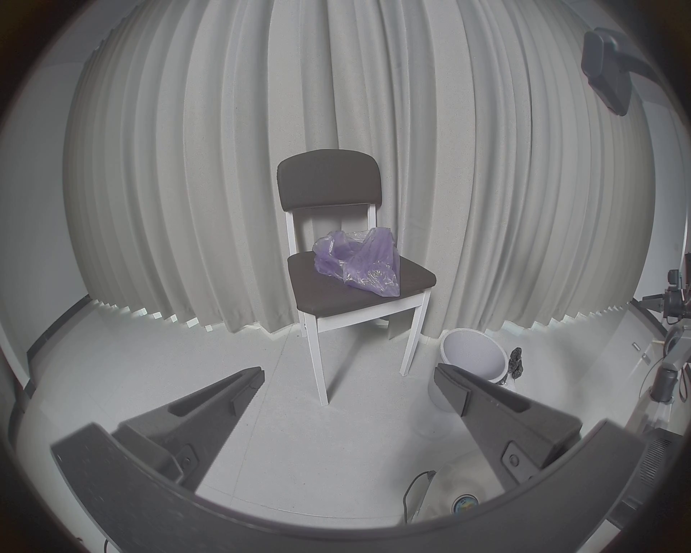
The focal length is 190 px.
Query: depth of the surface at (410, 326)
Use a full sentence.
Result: Measured from the camera, the surface at (410, 326) is 34.7 in away.
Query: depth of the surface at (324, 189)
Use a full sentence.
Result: Measured from the camera, the surface at (324, 189) is 24.5 in away.
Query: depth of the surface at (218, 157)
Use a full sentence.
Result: Measured from the camera, the surface at (218, 157) is 22.3 in away.
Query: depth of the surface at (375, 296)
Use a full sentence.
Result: Measured from the camera, the surface at (375, 296) is 16.7 in away.
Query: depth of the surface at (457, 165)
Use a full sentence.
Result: Measured from the camera, the surface at (457, 165) is 20.8 in away.
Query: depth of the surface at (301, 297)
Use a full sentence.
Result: Measured from the camera, the surface at (301, 297) is 16.0 in away.
